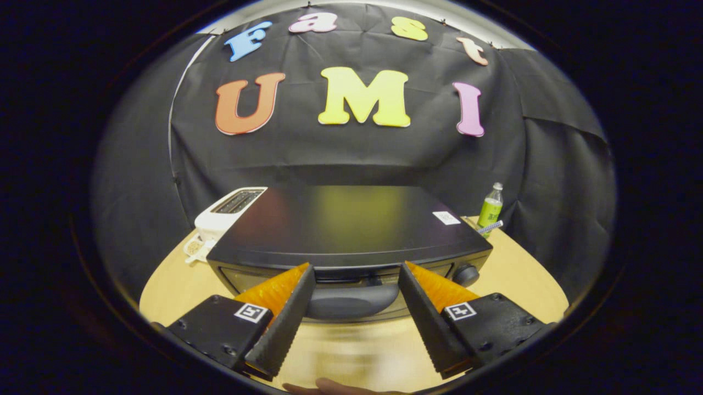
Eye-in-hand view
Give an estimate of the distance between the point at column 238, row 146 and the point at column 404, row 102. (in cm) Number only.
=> 66.5
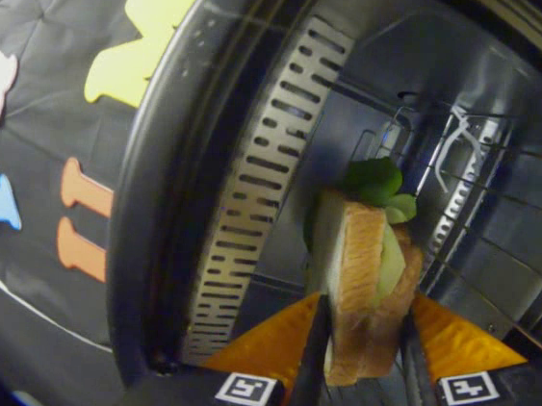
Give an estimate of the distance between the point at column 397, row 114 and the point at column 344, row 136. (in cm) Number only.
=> 5.6
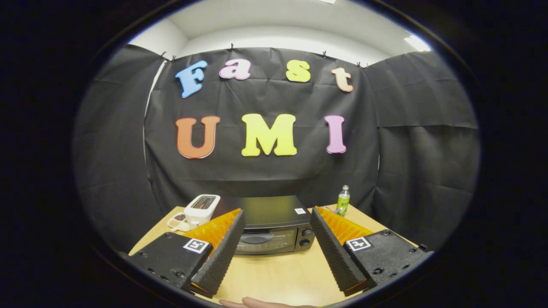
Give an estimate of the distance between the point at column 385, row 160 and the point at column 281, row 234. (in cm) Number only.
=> 103.6
